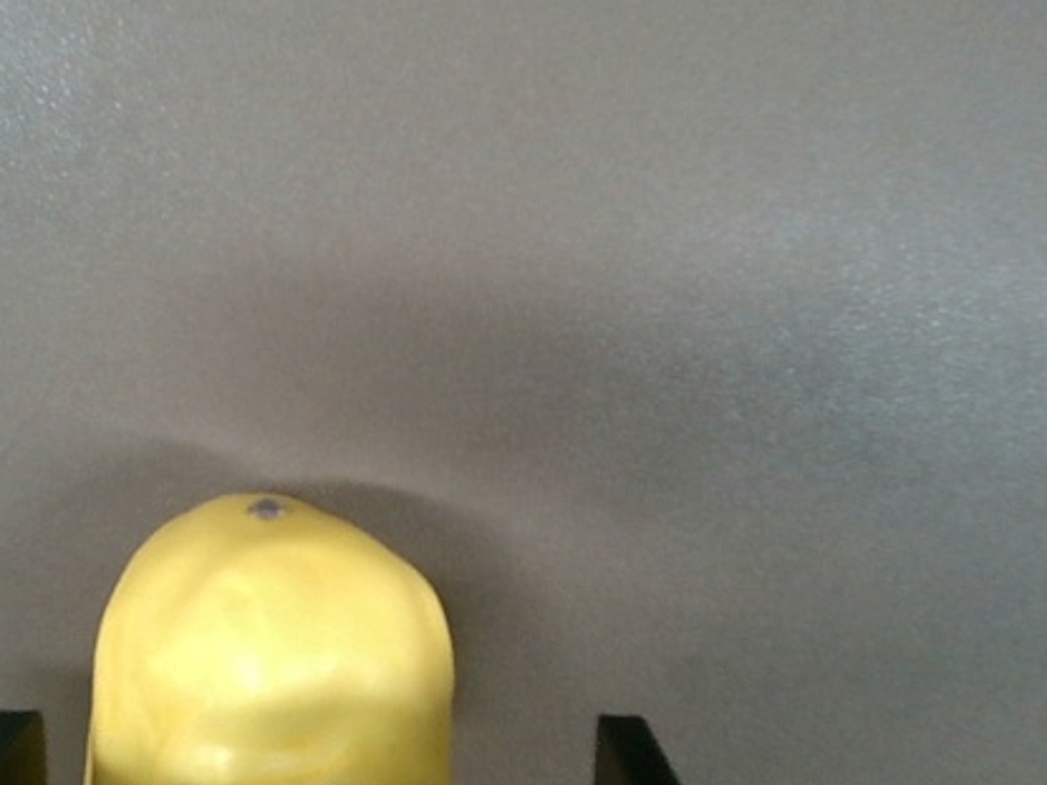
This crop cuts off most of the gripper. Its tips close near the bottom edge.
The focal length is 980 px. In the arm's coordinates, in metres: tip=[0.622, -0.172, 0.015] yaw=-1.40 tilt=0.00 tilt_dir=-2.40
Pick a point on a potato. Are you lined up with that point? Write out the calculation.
Potato: pixel (268, 755)
Going straight down, the gripper lands at: (322, 782)
Offset right in the picture ≈ -0.004 m
Offset up in the picture ≈ 0.021 m
Picture right, in the arm's axes = (cos(yaw), sin(yaw)) = (cos(-1.40), sin(-1.40)) = (0.170, -0.985)
Picture up, in the arm's axes = (-sin(yaw), cos(yaw)) = (0.985, 0.170)
Move = offset right × picture right + offset up × picture up = -0.004 × (0.170, -0.985) + 0.021 × (0.985, 0.170) = (0.020, 0.008) m
Goal = tip + move = (0.622, -0.172) + (0.020, 0.008) = (0.642, -0.164) m
Distance to move = √(0.020² + 0.008²) = 0.022 m
Lined up (within 0.02 m)? 0.022 ≥ 0.02, so no
